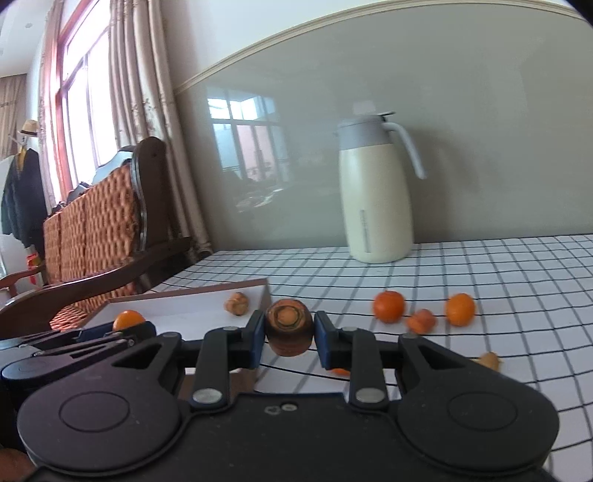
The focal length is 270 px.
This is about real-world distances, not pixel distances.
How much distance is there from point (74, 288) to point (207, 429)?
62.7 cm

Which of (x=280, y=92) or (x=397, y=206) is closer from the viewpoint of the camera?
(x=397, y=206)

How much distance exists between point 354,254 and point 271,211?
28.9cm

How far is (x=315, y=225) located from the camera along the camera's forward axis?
68.5 centimetres

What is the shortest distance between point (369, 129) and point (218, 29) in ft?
2.046

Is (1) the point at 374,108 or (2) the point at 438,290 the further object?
(1) the point at 374,108

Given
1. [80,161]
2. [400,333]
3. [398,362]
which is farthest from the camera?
[80,161]

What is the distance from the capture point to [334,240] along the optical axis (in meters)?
0.673

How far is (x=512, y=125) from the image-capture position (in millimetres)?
391

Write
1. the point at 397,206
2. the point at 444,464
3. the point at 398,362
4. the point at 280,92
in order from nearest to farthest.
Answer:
the point at 444,464 → the point at 398,362 → the point at 397,206 → the point at 280,92

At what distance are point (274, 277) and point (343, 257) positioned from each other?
147 mm

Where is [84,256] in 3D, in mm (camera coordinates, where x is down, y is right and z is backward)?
(20, -882, -948)

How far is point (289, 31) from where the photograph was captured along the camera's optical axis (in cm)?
53.5

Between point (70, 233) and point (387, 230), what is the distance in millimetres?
1399

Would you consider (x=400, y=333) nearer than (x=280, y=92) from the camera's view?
Yes

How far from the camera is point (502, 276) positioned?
0.335 metres

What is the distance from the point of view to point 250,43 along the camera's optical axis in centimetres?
60.1

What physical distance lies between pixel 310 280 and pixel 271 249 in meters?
0.255

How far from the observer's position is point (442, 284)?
1.214 feet

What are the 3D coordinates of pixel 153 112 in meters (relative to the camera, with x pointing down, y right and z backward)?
(-0.446, -0.440, -0.731)

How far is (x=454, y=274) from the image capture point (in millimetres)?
386

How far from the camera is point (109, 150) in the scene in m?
1.176

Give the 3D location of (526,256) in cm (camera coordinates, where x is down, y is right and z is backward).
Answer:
(0.8, 42.2, -36.1)
